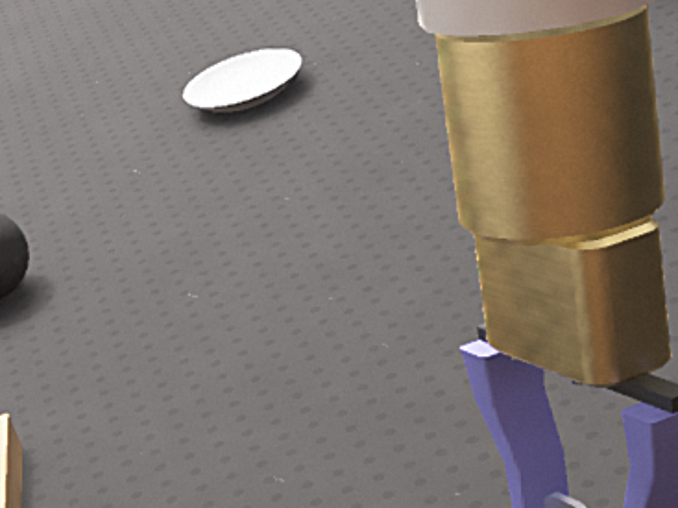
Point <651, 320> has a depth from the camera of 553 millimeters.
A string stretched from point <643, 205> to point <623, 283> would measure 25 millimeters.
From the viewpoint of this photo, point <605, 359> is 548 millimeters away.
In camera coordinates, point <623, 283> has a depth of 544 millimeters.
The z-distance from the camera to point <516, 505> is 624 millimeters.
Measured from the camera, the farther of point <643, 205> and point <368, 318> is point <368, 318>.
